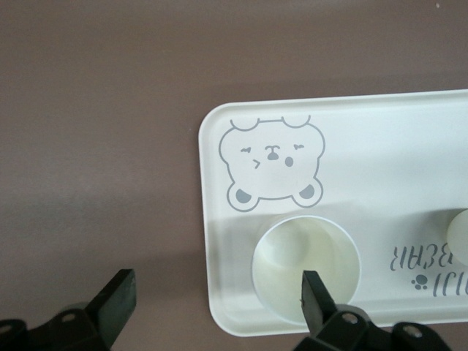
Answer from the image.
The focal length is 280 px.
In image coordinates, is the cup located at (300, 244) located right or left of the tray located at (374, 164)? left
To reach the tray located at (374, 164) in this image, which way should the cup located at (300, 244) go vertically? up
